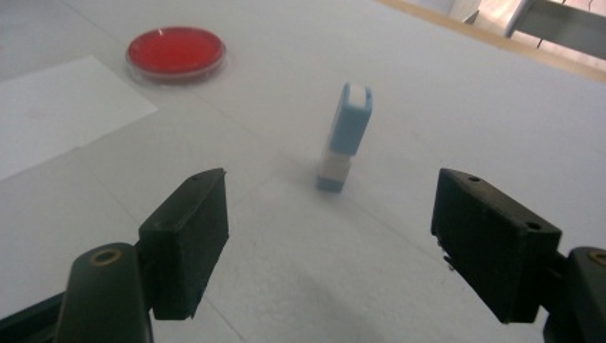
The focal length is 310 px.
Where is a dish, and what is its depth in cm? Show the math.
Pixel: (176, 53)
Edges: (126, 54), (225, 54)
Apparent size = 225 - 126 = 99 px
Physical size ~ 7.8 cm
Distance from the camera = focal length * physical size / apparent size = 310 * 7.8 / 99 = 24.4 cm
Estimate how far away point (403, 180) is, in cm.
20.2
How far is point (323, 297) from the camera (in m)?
0.15
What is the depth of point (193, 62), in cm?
25.0
